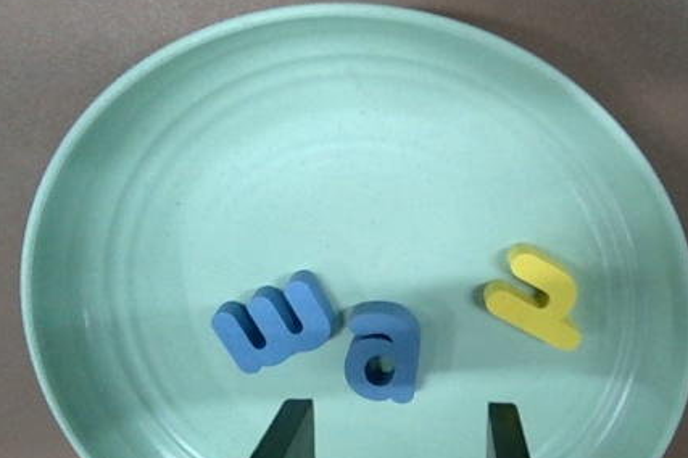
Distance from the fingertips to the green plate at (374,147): 3 in.
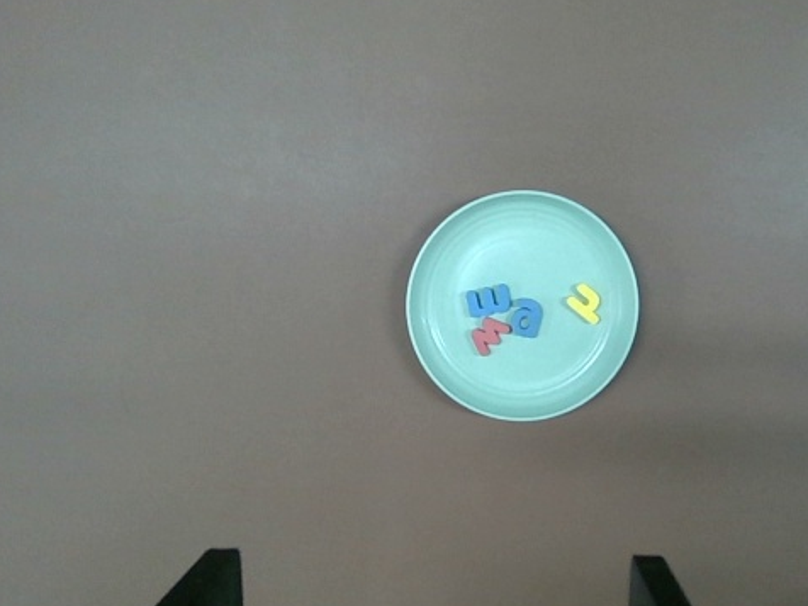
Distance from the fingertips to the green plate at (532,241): 17 in.
